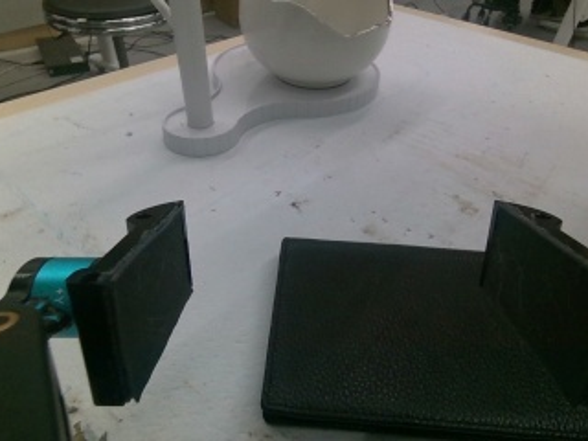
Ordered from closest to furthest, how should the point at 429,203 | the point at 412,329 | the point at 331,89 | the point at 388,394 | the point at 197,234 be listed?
1. the point at 388,394
2. the point at 412,329
3. the point at 197,234
4. the point at 429,203
5. the point at 331,89

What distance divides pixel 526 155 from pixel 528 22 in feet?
9.444

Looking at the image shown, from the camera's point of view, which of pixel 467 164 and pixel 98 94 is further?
pixel 98 94

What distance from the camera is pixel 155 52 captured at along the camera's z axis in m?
2.060

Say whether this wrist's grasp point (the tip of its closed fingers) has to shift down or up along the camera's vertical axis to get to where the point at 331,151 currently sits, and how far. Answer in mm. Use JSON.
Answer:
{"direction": "up", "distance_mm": 62}

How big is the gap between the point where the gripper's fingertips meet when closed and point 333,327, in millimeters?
75

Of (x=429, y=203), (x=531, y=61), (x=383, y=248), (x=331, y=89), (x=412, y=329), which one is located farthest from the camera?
(x=531, y=61)

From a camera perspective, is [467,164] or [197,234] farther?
[467,164]

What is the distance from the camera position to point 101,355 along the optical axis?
6.8cm

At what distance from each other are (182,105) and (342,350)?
0.279m

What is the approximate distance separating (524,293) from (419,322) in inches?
3.74

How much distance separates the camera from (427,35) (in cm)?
55.0

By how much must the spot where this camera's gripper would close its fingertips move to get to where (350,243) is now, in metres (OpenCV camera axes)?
(0.018, 0.005, 0.102)

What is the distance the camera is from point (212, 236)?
0.240 m

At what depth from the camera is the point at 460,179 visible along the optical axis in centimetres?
29.6

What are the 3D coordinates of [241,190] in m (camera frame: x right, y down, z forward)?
(-0.036, -0.021, 0.274)

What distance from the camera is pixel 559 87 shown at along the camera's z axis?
0.439 m

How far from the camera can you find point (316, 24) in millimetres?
305

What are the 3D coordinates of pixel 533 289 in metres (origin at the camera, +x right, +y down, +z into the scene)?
(0.053, 0.015, 0.087)

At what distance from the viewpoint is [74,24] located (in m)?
0.965

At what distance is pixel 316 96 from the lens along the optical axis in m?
0.354

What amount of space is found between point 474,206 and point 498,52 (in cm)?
35.3

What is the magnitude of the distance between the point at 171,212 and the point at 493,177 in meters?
0.276

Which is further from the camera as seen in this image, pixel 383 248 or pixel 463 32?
pixel 463 32

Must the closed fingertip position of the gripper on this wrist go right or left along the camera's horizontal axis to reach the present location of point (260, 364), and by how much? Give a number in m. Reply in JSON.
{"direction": "left", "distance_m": 0.027}

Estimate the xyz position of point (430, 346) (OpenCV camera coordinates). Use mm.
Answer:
(59, 55, 171)

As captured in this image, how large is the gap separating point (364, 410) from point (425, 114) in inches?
11.61
